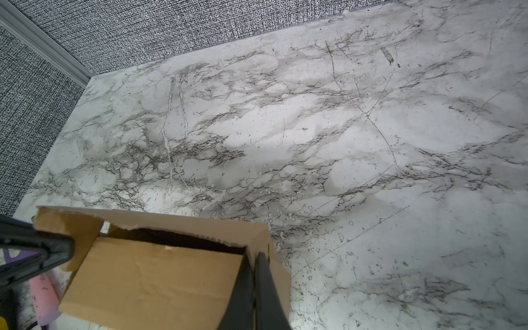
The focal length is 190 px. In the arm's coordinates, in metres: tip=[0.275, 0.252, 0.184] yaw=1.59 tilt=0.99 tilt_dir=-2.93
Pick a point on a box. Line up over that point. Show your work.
Box: at (156, 297)
Where the gripper would land: (291, 263)
Error right in the image ≈ -0.067 m
Error up in the image ≈ -0.018 m
Image right, in the arm's axes = (cos(yaw), sin(yaw)) = (cos(1.59), sin(1.59)) = (-0.019, 1.000)
Image up, in the arm's axes = (-sin(yaw), cos(yaw)) = (-1.000, -0.019)
Move = error right * image right + error up * image up = -0.067 * (-0.019, 1.000) + (-0.018) * (-1.000, -0.019) = (0.019, -0.067) m
New position = tip + move = (0.275, 0.252) + (0.019, -0.067) = (0.294, 0.185) m
Distance to move = sqrt(0.019^2 + (-0.067)^2) = 0.070 m
Already lined up (within 0.02 m)? 0.070 >= 0.02, so no
